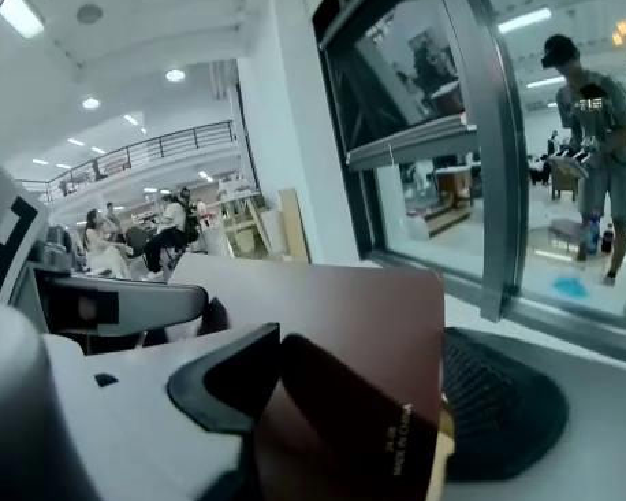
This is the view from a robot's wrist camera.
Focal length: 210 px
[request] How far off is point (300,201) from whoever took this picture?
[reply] Roughly 1396 mm from the viewpoint.
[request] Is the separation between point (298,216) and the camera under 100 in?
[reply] yes
